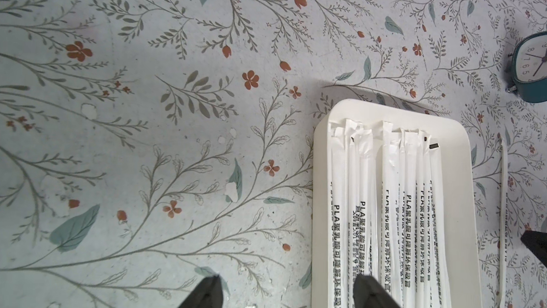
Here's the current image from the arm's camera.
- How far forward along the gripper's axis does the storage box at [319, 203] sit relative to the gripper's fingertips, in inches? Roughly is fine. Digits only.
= 4
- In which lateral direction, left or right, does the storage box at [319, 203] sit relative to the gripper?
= right
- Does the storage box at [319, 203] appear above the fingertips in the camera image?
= yes
